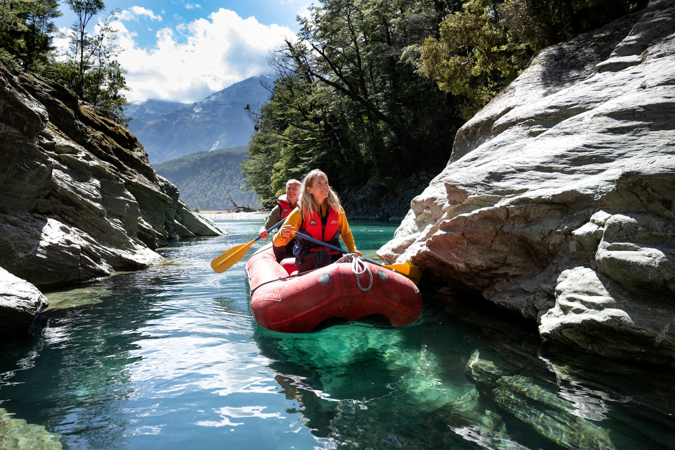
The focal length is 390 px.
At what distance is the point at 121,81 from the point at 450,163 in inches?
923

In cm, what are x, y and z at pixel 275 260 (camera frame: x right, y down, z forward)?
(-89, 50, 550)

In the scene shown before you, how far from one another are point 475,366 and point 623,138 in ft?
8.63

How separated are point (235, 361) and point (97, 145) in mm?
8870

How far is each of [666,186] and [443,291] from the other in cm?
323

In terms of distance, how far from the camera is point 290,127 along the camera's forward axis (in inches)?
1300

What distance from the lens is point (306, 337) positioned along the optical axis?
423cm

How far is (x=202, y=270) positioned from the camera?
8070 millimetres

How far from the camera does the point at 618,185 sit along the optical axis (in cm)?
324

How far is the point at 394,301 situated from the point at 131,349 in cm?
259

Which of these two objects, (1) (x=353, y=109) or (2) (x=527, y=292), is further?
(1) (x=353, y=109)

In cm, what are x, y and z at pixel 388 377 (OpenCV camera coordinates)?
(42, 126, 320)

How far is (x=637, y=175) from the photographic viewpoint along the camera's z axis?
310cm

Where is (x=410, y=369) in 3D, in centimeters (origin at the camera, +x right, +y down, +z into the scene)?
(63, 125, 335)

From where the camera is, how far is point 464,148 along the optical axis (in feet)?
24.0

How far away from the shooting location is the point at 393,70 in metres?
25.1

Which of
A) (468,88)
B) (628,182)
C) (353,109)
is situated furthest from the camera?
(353,109)

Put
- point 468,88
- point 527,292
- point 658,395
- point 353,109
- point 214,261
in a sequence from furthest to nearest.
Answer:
point 353,109 → point 468,88 → point 214,261 → point 527,292 → point 658,395

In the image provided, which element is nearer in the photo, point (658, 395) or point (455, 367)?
point (658, 395)

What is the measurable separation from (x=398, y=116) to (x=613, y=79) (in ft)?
68.1

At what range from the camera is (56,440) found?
229cm

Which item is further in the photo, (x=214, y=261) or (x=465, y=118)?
(x=465, y=118)

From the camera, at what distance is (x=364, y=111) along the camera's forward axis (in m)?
26.5
